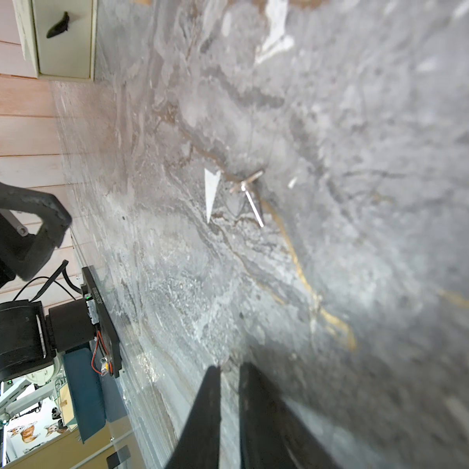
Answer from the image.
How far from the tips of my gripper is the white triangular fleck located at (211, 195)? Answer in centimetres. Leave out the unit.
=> 6.4
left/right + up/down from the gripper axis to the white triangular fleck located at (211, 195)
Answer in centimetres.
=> 0.9 to the left / 5.6 up
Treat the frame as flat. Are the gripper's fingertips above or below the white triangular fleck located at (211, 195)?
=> below
